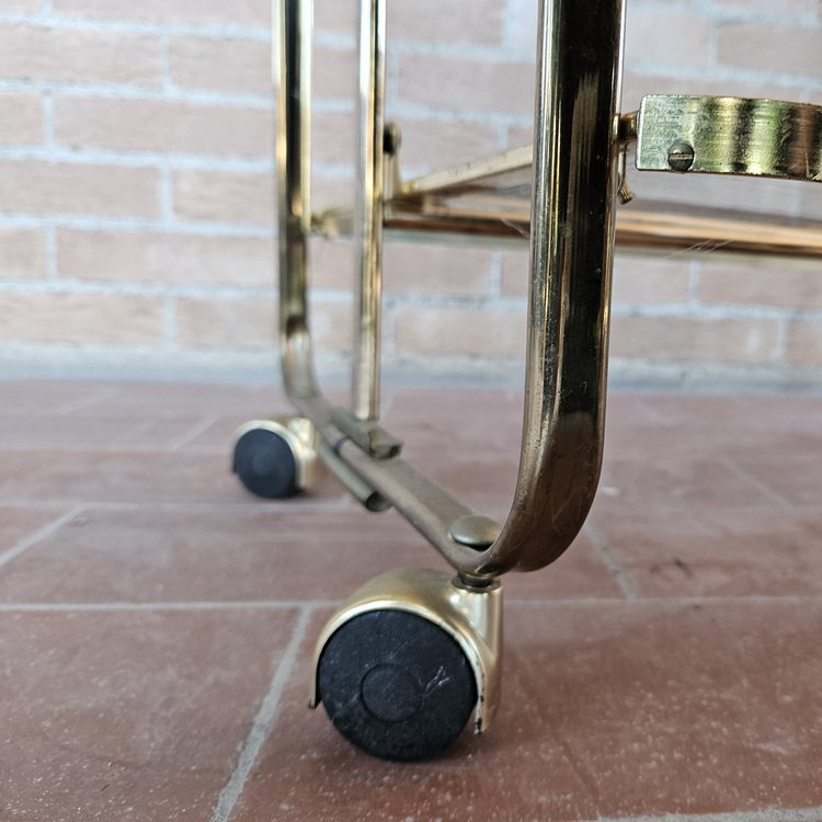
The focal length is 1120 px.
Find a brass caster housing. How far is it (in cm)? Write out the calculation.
Pixel: (410, 663)
Endpoints: (335, 727), (500, 586)
Size in pixels = sqrt((500 - 335)**2 + (727 - 586)**2) = 217 px
True size ~ 5.4 cm
Distance from the camera = focal length * true size / size in pixels = 1120 * 5.4 / 217 = 27.9 cm
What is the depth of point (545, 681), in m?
0.318
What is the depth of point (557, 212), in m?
0.245
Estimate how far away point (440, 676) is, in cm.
27.8
